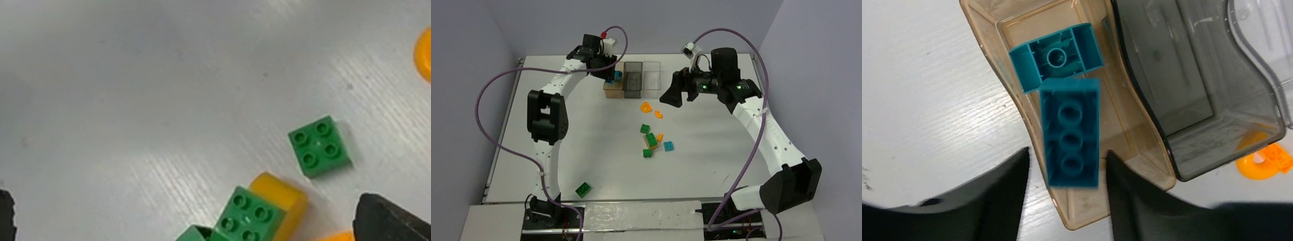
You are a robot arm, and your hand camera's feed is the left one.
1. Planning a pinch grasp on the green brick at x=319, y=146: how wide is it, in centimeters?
3.2cm.
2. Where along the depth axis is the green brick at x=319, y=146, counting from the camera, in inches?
15.7in.
